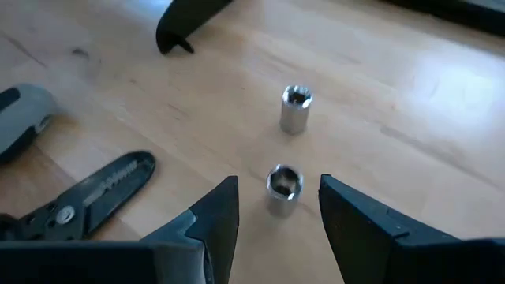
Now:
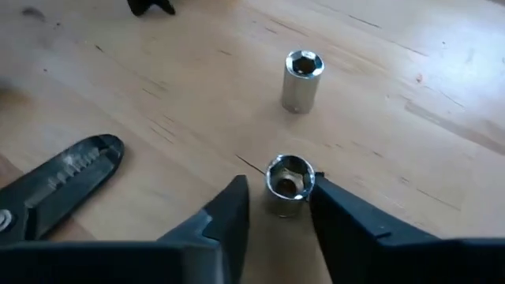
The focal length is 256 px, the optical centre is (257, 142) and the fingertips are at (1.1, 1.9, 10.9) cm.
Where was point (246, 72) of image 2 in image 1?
[252, 102]
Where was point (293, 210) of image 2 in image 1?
[288, 210]
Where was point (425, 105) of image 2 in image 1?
[397, 128]
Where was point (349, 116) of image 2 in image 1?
[335, 137]
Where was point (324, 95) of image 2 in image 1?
[315, 119]
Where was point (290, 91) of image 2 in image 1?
[287, 118]
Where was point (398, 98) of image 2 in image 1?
[375, 122]
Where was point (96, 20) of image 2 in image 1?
[130, 58]
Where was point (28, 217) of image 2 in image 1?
[85, 213]
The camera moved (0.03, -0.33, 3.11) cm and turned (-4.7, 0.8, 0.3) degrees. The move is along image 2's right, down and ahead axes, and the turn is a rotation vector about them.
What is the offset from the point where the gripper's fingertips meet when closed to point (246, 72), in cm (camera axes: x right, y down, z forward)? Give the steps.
Same point in image 1: (252, 102)
Lens distortion: small
With the camera's turn undone = (252, 102) rotated by (4.7, -0.8, -0.3) degrees = (248, 80)
Shift in y = 80 - 72 = 8 px, too small to triangulate
Estimated depth ~ 14.2 cm
Right of the camera = (x - centre x) * depth / focal length = (246 - 257) * 14.2 / 256 = -0.6 cm
Down from the camera = (y - centre y) * depth / focal length = (72 - 142) * 14.2 / 256 = -3.9 cm
From the fingertips = (right, down, depth) - fingertips = (-0.6, -3.9, 14.2) - (1.1, 1.9, 10.9) = (-1.7, -5.8, 3.3) cm
Would closing now pinch that exact spot? no
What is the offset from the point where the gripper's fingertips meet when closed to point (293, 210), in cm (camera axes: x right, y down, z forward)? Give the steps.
Same point in image 1: (288, 210)
Lens distortion: small
With the camera's turn undone = (288, 210) rotated by (4.7, -0.8, -0.3) degrees = (284, 188)
Shift in y = 188 - 210 = -22 px
Pixels from centre = 188 - 142 = 46 px
Depth = (focal length * move down - pixels from centre * move ahead) / shift = (256 * (-0.33) - 46 * 3.11) / (-22) = (-84.48 - 143.06) / (-22) = -227.54 / (-22) = 10.3 cm
Right of the camera = (x - centre x) * depth / focal length = (293 - 257) * 10.3 / 256 = 1.4 cm
Down from the camera = (y - centre y) * depth / focal length = (210 - 142) * 10.3 / 256 = 2.7 cm
From the fingertips = (right, down, depth) - fingertips = (1.4, 2.7, 10.3) - (1.1, 1.9, 10.9) = (0.3, 0.8, -0.6) cm
Would closing now pinch that exact spot? yes
